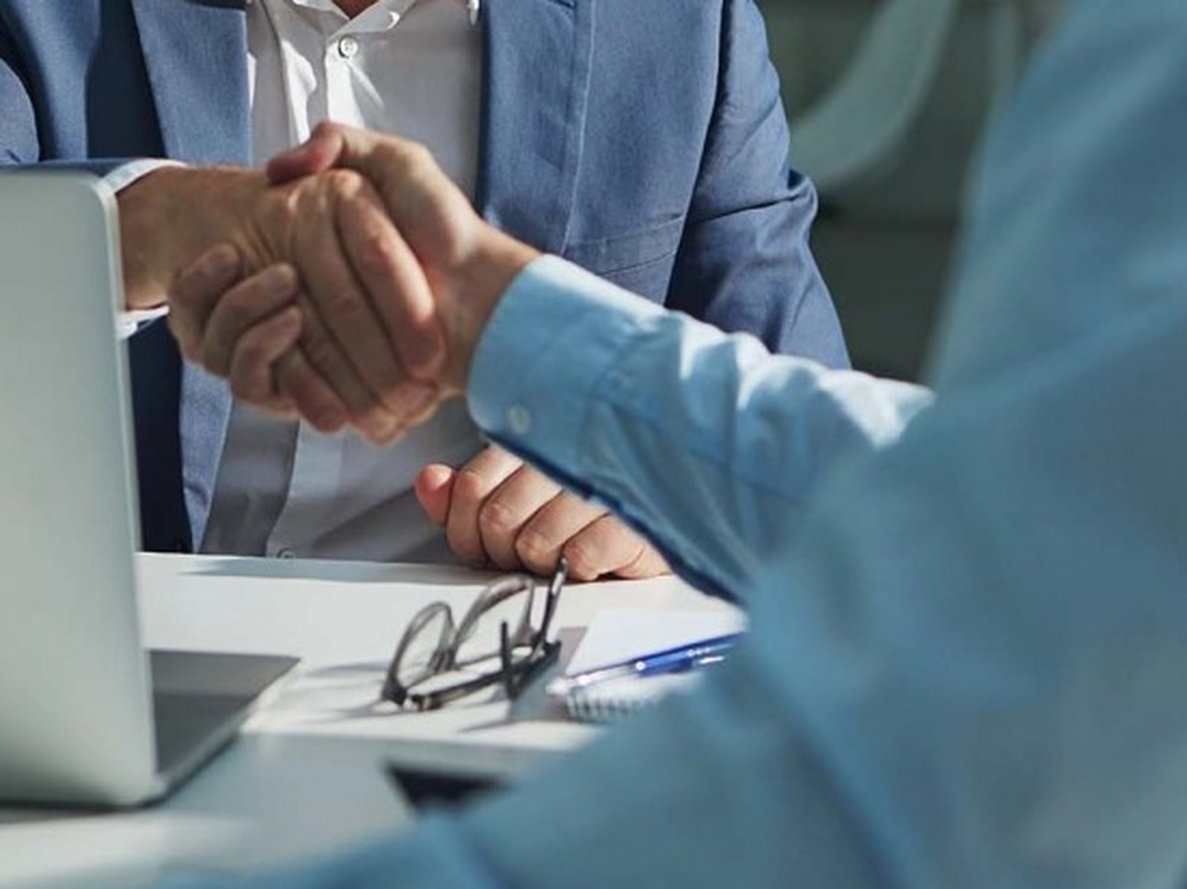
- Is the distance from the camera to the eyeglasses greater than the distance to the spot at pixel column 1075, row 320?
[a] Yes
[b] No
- a
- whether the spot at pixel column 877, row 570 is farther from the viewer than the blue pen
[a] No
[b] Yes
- a
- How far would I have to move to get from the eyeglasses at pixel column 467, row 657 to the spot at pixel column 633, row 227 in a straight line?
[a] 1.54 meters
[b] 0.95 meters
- b
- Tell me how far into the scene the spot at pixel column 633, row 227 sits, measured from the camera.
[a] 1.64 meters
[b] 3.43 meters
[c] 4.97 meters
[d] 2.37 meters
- b
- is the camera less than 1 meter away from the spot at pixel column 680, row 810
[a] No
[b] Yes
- a
